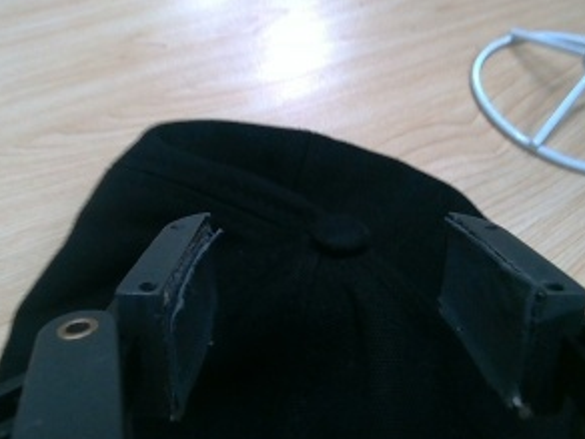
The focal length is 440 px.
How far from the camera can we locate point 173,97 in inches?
10.63

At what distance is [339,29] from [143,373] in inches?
12.09

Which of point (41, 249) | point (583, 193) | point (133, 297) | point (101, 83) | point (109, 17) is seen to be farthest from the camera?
point (109, 17)

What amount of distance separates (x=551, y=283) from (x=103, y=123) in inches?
9.77

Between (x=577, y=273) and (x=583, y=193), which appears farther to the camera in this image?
(x=583, y=193)

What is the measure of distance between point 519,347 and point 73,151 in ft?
0.784

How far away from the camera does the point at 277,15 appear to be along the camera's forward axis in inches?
12.90

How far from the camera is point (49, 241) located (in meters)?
0.207

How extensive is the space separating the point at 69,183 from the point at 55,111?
0.196 ft

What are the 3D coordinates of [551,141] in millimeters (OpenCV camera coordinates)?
(158, -48, 267)

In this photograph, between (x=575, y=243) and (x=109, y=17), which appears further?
(x=109, y=17)

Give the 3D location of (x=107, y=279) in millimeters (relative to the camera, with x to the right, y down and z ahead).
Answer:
(-71, 23, 164)

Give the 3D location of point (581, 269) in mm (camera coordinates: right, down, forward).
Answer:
(143, 25, 217)

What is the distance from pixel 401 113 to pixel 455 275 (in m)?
0.195

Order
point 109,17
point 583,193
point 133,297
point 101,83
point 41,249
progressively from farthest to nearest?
point 109,17
point 101,83
point 583,193
point 41,249
point 133,297

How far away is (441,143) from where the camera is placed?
0.260 meters

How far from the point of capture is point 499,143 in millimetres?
264

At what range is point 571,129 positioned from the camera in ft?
0.900

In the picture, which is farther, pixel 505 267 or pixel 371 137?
pixel 371 137

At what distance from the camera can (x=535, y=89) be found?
29.5 centimetres

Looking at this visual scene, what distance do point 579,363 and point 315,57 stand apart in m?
0.271

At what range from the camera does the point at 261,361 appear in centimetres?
15.7

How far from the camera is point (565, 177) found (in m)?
0.251
